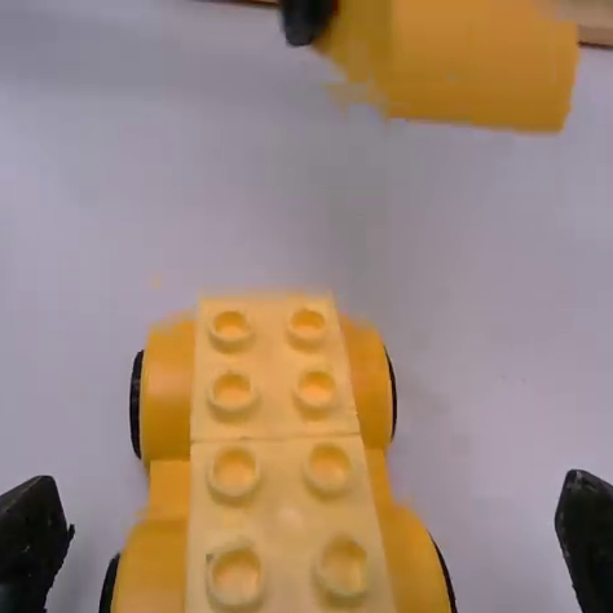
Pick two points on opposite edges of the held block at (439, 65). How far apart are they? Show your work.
Actual size ≈ 3.7 cm
Edge pixels: (338, 65), (574, 65)
Size in the image = 574 - 338 = 236 px
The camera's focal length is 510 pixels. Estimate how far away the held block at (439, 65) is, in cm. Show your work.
Depth = focal length × actual size / size in the image = 510 × 3.7 / 236 = 8.0 cm
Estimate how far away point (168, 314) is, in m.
0.16
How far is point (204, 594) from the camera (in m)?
0.07
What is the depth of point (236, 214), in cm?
20.2
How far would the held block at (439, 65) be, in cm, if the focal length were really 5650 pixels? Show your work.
Depth = focal length × actual size / size in the image = 5650 × 3.7 / 236 = 88.6 cm
